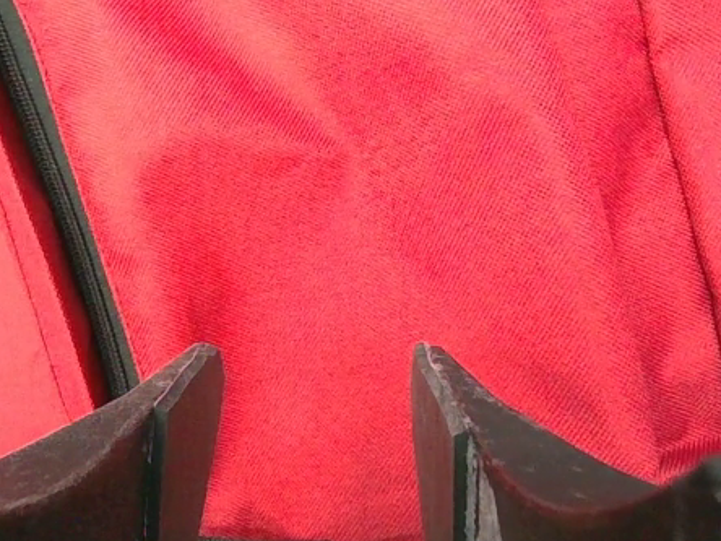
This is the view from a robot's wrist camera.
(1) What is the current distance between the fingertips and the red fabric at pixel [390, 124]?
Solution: ~0.081 m
